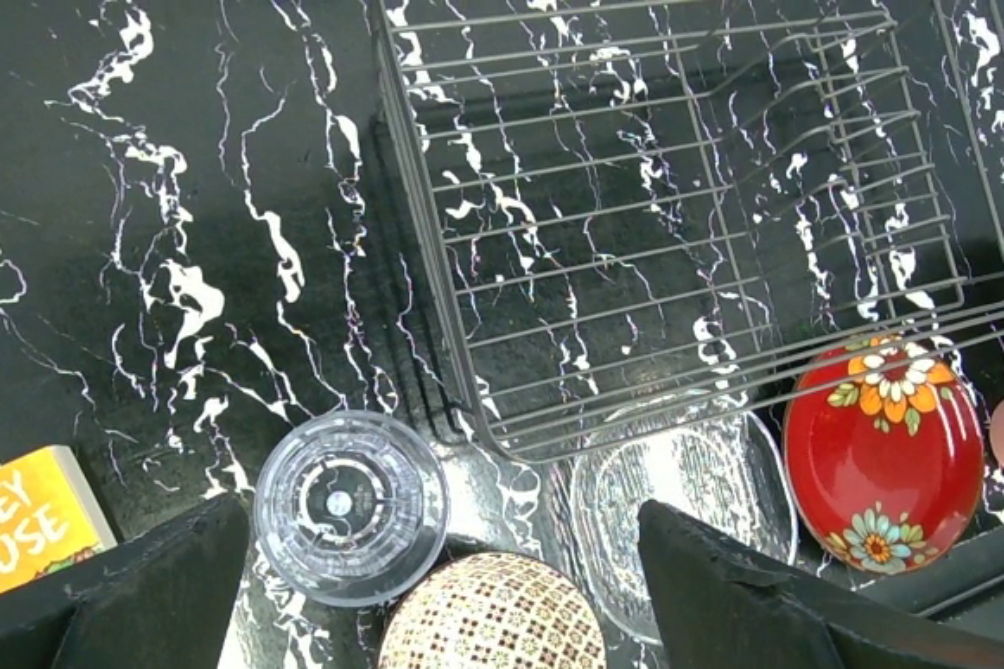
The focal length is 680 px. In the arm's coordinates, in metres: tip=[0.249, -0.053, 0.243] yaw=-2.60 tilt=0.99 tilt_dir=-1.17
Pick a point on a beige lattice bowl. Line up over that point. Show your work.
Beige lattice bowl: at (491, 661)
Where the gripper would land: (356, 499)
Gap right in the image ≈ 0.058 m
Gap up in the image ≈ -0.074 m
Image right, in the arm's axes = (cos(yaw), sin(yaw)) = (cos(-2.60), sin(-2.60)) = (-0.857, -0.516)
Image up, in the arm's axes = (-sin(yaw), cos(yaw)) = (0.516, -0.857)
Move = gap right · image right + gap up · image up = 0.058 · (-0.857, -0.516) + (-0.074) · (0.516, -0.857) = (-0.088, 0.033) m
Goal = tip + move = (0.249, -0.053) + (-0.088, 0.033) = (0.161, -0.020) m
Distance to move = √((-0.088)² + 0.033²) = 0.094 m
Lined up before the move (within 0.02 m)? 0.094 ≥ 0.02, so no
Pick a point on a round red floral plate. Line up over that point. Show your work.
Round red floral plate: at (883, 448)
Where the gripper would land: (356, 499)
Gap right in the image ≈ 0.351 m
Gap up in the image ≈ 0.037 m
Image right, in the arm's axes = (cos(yaw), sin(yaw)) = (cos(-2.60), sin(-2.60)) = (-0.857, -0.516)
Image up, in the arm's axes = (-sin(yaw), cos(yaw)) = (0.516, -0.857)
Move = gap right · image right + gap up · image up = 0.351 · (-0.857, -0.516) + 0.037 · (0.516, -0.857) = (-0.282, -0.213) m
Goal = tip + move = (0.249, -0.053) + (-0.282, -0.213) = (-0.033, -0.266) m
Distance to move = √((-0.282)² + (-0.213)²) = 0.353 m
Lined up before the move (within 0.02 m)? 0.353 ≥ 0.02, so no
